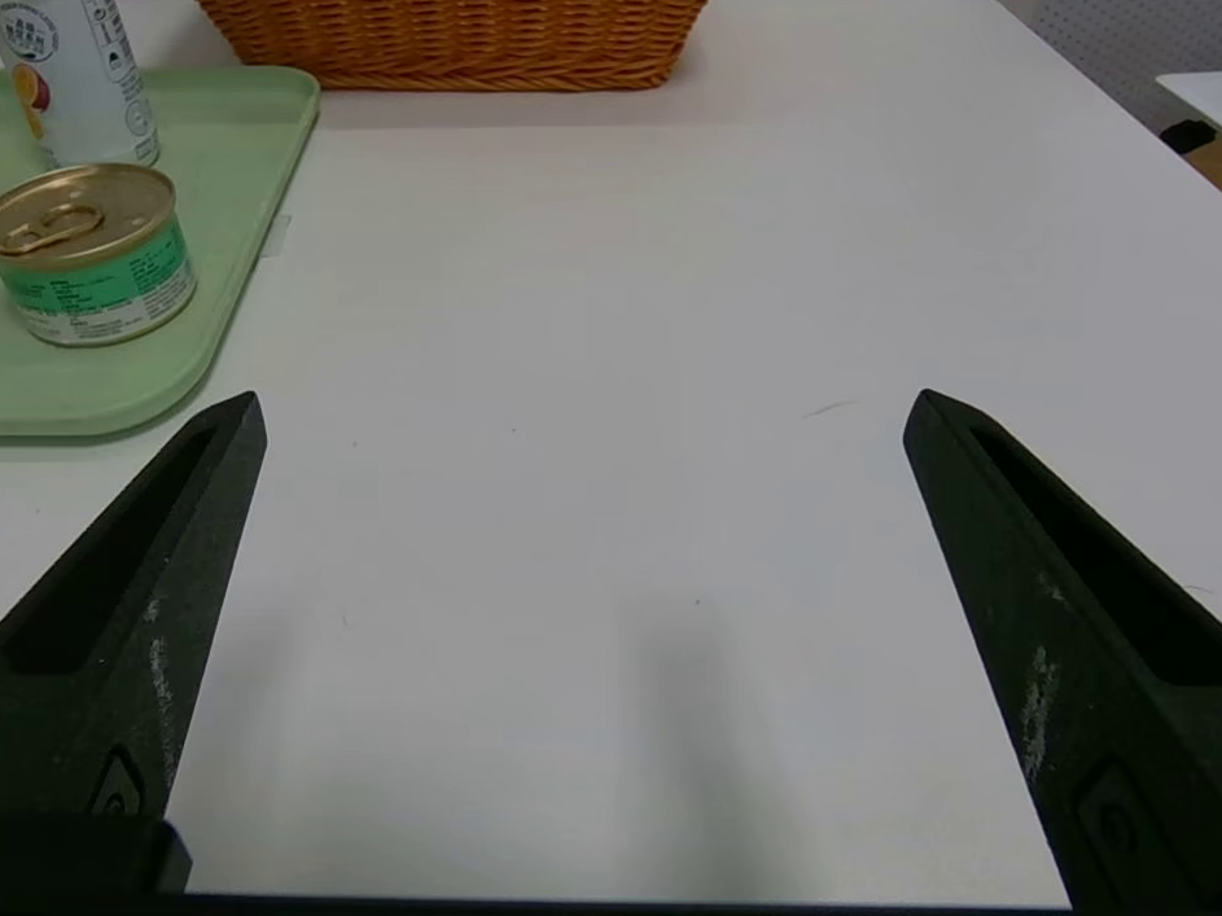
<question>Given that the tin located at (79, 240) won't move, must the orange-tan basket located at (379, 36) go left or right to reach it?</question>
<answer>Left</answer>
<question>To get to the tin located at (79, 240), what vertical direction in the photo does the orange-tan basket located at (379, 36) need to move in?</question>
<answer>Down</answer>
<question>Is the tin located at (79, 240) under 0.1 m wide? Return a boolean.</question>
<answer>True</answer>
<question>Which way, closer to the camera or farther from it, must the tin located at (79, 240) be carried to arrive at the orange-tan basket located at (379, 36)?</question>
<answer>Farther</answer>
